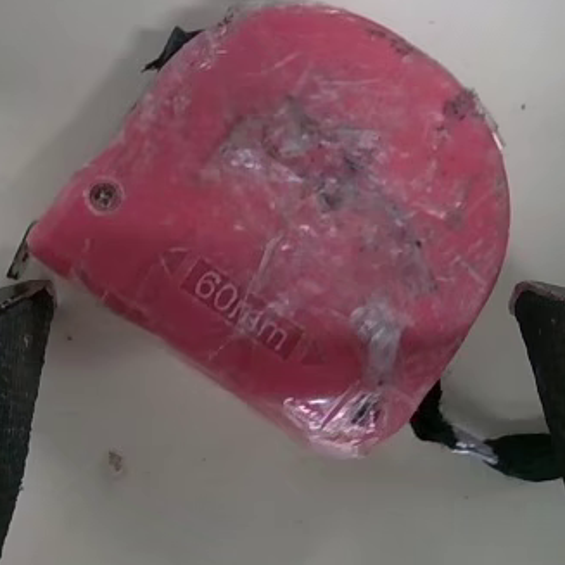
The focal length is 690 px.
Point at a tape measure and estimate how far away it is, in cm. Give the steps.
Pixel: (287, 209)
Edge pixels: (140, 98), (474, 320)
Span in pixels = √((474 − 140)² + (320 − 98)²) = 401 px
Physical span ≈ 5.3 cm
Depth = focal length × physical span / span in pixels = 690 × 5.3 / 401 = 9.1 cm
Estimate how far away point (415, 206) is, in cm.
9.1
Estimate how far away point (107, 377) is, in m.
0.10
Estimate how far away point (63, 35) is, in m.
0.10
